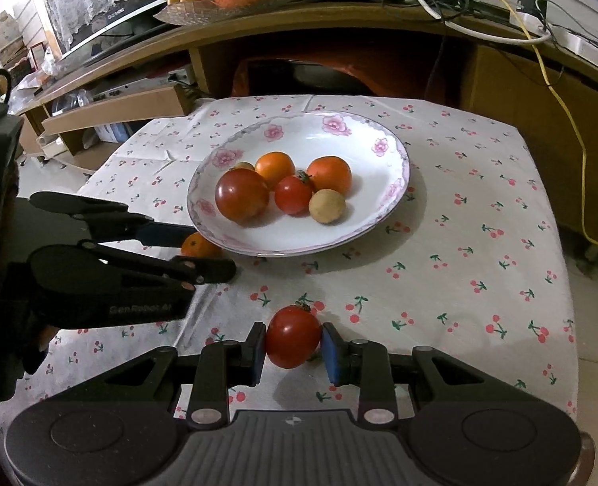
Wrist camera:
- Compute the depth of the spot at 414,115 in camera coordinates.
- Approximately 313 millimetres.
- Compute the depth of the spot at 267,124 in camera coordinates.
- Approximately 290 millimetres.
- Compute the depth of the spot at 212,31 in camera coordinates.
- Approximately 319 millimetres.
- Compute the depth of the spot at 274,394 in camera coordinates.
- Approximately 155 millimetres.
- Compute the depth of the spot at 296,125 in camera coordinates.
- Approximately 291 millimetres.
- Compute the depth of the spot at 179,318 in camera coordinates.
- Approximately 147 millimetres.
